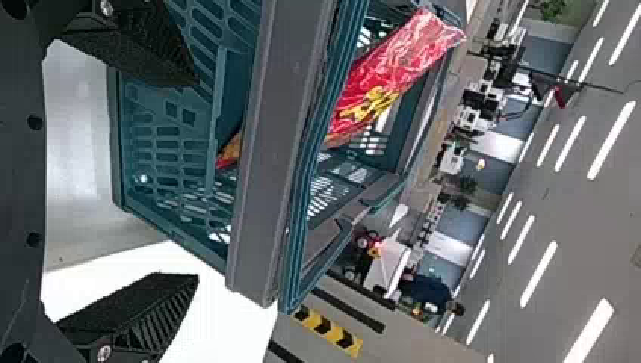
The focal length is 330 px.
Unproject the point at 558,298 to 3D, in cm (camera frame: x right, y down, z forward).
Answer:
(322.7, 161.4, 440.4)

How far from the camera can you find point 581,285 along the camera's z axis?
3966mm

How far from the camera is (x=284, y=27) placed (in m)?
0.14

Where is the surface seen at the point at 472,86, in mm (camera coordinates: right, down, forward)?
(3794, -2328, 8159)

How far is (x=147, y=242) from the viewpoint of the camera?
0.826 ft

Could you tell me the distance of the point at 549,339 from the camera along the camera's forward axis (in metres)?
4.15

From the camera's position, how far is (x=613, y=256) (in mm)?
3559

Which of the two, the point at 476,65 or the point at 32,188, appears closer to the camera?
the point at 32,188

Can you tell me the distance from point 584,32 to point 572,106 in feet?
14.88

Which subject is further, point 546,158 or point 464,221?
point 464,221

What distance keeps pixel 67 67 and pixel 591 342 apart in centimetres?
451.0

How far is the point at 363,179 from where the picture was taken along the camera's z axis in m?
0.41

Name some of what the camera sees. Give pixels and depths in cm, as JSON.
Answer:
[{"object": "crate wall", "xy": [272, 152], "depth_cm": 16.4}, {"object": "red bag", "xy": [386, 83], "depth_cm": 27.3}]

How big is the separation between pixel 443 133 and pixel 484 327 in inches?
174.59

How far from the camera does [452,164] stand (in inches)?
340.92

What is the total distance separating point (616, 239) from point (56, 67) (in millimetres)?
4977

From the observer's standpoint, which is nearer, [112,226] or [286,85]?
[286,85]

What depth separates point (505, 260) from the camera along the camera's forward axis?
26.779 feet
